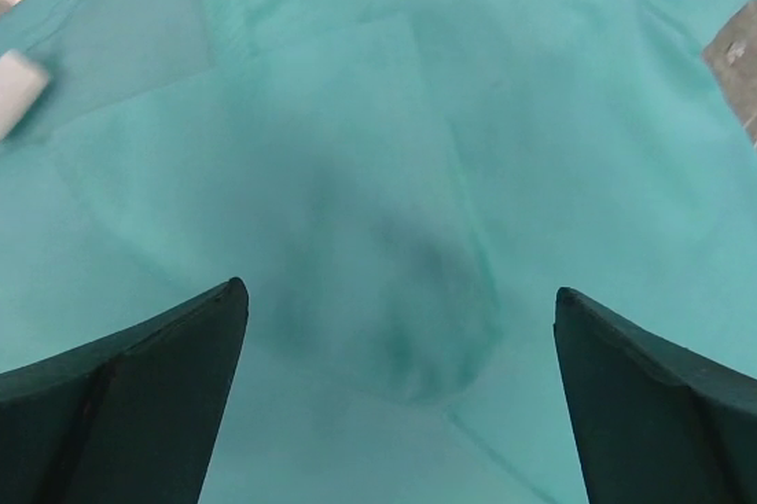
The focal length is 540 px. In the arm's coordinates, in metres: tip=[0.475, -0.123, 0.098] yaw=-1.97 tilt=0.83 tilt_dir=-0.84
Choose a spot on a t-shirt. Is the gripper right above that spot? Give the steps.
T-shirt: at (416, 118)
Going straight down, the gripper lands at: (323, 250)
Error right in the picture: about 0.041 m
Error up in the picture: about 0.054 m
Picture right, in the arm's axes = (cos(yaw), sin(yaw)) = (cos(-1.97), sin(-1.97)) = (-0.389, -0.921)
Picture up, in the arm's axes = (-sin(yaw), cos(yaw)) = (0.921, -0.389)
Move = error right * picture right + error up * picture up = 0.041 * (-0.389, -0.921) + 0.054 * (0.921, -0.389) = (0.034, -0.059) m
Goal = tip + move = (0.475, -0.123) + (0.034, -0.059) = (0.509, -0.182) m
Distance to move = sqrt(0.034^2 + (-0.059)^2) = 0.068 m
Lined up (within 0.02 m)? 0.068 >= 0.02, so no
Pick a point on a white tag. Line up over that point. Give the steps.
White tag: at (14, 81)
Going straight down, the gripper lands at: (323, 250)
Error right in the picture: about -0.100 m
Error up in the picture: about 0.062 m
Picture right, in the arm's axes = (cos(yaw), sin(yaw)) = (cos(-1.97), sin(-1.97)) = (-0.389, -0.921)
Picture up, in the arm's axes = (-sin(yaw), cos(yaw)) = (0.921, -0.389)
Move = error right * picture right + error up * picture up = -0.100 * (-0.389, -0.921) + 0.062 * (0.921, -0.389) = (0.096, 0.068) m
Goal = tip + move = (0.475, -0.123) + (0.096, 0.068) = (0.571, -0.055) m
Distance to move = sqrt(0.096^2 + 0.068^2) = 0.118 m
Already lined up (within 0.02 m)? 0.118 >= 0.02, so no
